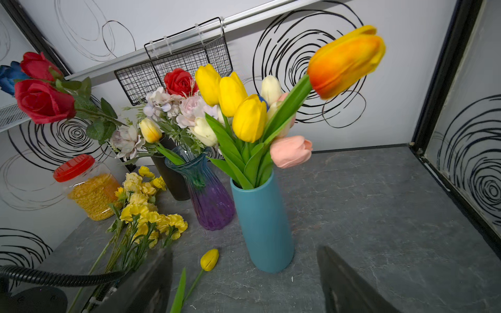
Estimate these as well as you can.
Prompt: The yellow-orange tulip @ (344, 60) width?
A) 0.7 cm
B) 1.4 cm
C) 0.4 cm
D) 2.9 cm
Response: D)

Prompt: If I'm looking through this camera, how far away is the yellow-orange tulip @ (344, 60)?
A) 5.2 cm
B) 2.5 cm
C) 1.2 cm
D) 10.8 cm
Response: D)

